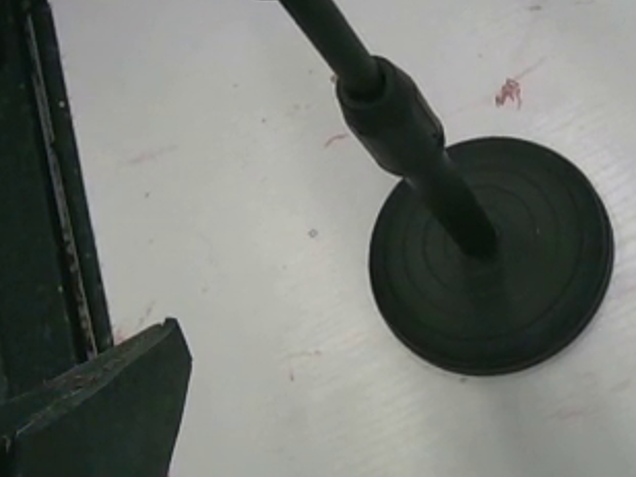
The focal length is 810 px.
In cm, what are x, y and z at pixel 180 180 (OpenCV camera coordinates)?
(-7.2, -3.1, 45.2)

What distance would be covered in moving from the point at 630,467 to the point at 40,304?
317 mm

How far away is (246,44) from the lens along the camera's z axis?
1.542 feet

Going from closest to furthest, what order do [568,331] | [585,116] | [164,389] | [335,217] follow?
[164,389] → [568,331] → [585,116] → [335,217]

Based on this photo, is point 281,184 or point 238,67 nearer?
point 281,184

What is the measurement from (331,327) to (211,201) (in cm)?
10.3

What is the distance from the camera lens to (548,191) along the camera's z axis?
0.347 m

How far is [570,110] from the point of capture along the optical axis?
14.53 inches

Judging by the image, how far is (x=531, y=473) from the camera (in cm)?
31.9

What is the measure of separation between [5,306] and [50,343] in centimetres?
4.2

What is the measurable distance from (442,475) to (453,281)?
0.268 ft

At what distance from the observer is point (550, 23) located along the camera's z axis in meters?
0.392

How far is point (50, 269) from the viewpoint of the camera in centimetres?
46.7

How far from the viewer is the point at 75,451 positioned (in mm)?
111

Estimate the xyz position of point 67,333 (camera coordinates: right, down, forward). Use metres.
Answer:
(-0.128, 0.049, 0.446)

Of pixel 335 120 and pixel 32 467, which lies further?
pixel 335 120

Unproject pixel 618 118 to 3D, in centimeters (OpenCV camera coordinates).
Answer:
(13.8, -5.5, 35.7)

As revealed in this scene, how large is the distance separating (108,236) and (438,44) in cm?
20.4

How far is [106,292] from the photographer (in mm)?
446

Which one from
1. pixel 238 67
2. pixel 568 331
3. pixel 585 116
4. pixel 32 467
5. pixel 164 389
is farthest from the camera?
pixel 238 67

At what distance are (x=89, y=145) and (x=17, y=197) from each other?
0.173ft

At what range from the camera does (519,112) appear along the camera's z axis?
1.250 ft

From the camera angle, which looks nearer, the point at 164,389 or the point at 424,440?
the point at 164,389
